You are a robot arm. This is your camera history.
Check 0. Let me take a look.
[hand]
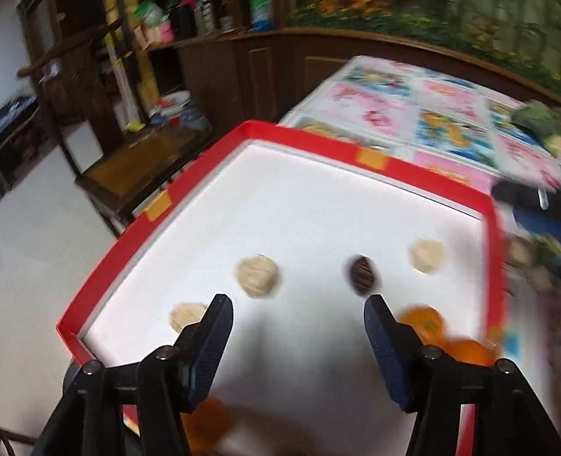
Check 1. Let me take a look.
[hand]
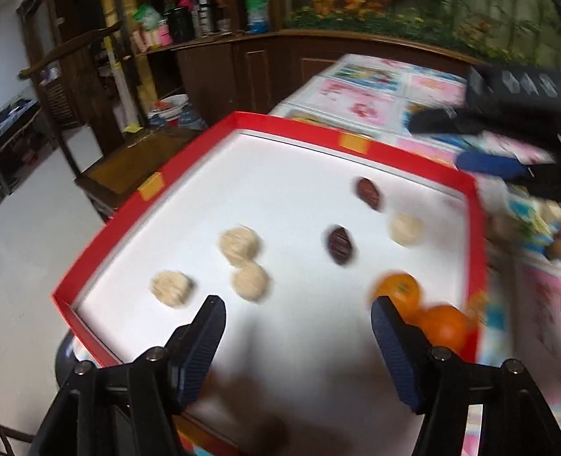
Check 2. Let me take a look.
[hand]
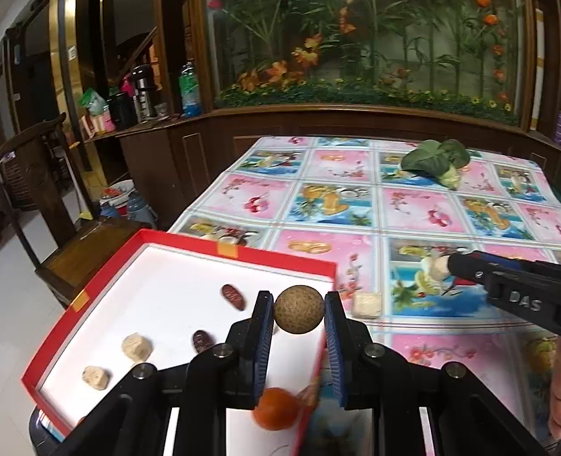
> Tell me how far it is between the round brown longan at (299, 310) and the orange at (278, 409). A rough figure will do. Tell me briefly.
About 9cm, straight-line.
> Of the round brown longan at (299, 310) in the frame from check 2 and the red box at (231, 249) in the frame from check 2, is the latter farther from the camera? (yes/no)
Yes
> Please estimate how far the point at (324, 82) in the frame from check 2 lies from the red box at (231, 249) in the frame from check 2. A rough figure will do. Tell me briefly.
Around 123cm, point to point.
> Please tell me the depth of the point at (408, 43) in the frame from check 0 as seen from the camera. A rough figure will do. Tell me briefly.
89cm.
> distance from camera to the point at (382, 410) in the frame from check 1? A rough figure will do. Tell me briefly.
It's about 11cm away.
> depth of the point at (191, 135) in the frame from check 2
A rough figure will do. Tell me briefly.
Roughly 139cm.
